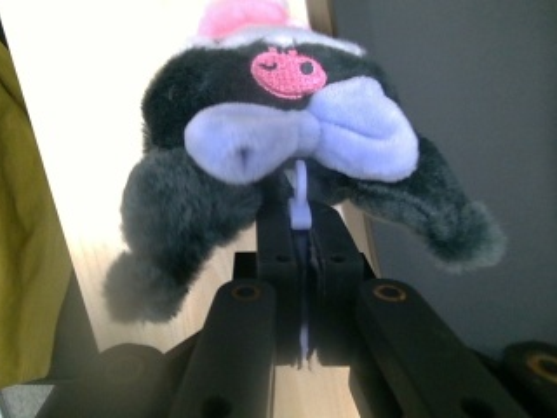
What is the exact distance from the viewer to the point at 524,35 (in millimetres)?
163

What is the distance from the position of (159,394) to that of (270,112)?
6.1 centimetres

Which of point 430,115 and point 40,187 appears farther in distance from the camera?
point 40,187

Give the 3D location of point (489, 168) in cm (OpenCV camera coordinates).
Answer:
(9.6, -1.9, 17.5)

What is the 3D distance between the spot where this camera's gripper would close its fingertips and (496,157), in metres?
0.12

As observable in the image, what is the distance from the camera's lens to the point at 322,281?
7.7 cm

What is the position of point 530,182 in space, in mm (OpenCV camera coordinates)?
(113, -12, 175)

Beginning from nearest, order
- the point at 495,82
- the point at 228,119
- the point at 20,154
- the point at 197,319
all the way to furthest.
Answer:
the point at 228,119
the point at 495,82
the point at 197,319
the point at 20,154

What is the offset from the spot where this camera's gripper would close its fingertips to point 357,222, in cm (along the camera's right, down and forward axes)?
(3.5, 0.0, 7.3)

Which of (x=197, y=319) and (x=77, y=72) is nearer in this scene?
(x=77, y=72)

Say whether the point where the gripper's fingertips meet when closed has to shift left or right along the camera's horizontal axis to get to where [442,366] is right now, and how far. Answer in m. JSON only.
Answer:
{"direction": "right", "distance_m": 0.019}

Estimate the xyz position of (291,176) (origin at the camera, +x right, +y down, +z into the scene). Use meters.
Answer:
(0.003, -0.009, 0.101)

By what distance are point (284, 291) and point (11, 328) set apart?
0.907 ft

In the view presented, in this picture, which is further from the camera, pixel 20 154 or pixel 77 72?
pixel 20 154

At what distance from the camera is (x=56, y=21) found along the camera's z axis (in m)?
0.17

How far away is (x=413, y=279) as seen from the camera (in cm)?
19.0

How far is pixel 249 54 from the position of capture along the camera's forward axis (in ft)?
0.30

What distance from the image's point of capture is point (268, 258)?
80mm

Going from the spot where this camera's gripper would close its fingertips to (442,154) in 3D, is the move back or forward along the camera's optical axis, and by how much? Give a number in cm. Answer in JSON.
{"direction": "forward", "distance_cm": 6.3}

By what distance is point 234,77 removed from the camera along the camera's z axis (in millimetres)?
90

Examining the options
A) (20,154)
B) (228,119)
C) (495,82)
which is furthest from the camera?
(20,154)

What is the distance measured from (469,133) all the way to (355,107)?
4.30 inches

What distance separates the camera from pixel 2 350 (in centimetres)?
26.7

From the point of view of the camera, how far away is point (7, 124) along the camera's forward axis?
0.774 ft

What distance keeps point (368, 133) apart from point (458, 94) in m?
0.10

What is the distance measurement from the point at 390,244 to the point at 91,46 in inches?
6.82

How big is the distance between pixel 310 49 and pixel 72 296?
259 mm
